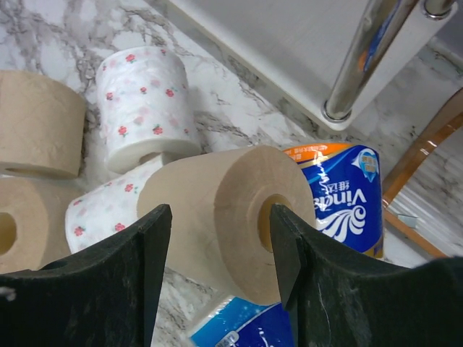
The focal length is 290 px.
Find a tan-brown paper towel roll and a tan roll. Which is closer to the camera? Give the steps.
Tan-brown paper towel roll: at (221, 194), depth: about 17.2 cm
Tan roll: at (32, 205), depth: about 27.6 cm
Compare the depths: 17.2 < 27.6
Closer: tan-brown paper towel roll
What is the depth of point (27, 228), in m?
0.272
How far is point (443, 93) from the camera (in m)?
0.350
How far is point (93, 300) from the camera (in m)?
0.064
